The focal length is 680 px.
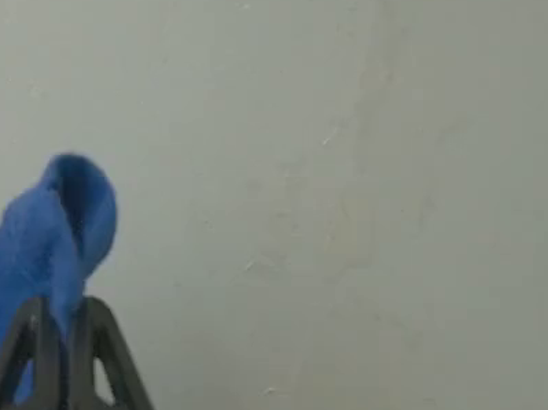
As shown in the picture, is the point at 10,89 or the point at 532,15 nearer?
the point at 10,89

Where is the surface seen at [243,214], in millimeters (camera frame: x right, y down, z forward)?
(-12, 4, 264)

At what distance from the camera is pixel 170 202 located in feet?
0.835

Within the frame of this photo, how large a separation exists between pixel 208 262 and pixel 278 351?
0.167 ft

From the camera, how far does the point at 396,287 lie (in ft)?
0.955

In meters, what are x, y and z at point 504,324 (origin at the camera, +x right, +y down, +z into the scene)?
(0.090, 0.049, 0.310)

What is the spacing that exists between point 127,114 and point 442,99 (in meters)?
0.112

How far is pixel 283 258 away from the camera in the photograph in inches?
10.80

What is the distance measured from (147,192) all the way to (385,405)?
0.463ft

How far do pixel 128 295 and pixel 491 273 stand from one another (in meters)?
0.143

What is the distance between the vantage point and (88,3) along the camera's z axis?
225 millimetres

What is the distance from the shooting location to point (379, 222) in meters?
0.279

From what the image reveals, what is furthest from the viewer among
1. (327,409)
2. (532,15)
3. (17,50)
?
(327,409)

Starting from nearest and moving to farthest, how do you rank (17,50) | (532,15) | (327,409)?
1. (17,50)
2. (532,15)
3. (327,409)

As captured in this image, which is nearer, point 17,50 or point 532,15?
point 17,50

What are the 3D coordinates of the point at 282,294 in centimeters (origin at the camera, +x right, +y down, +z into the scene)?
(0.2, 3.6, 27.9)

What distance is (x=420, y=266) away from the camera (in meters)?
0.291

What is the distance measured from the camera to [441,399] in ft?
1.037

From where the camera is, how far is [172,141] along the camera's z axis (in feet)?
0.812

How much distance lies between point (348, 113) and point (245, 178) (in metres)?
0.043

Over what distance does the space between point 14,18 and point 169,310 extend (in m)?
0.127

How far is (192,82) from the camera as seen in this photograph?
0.796ft
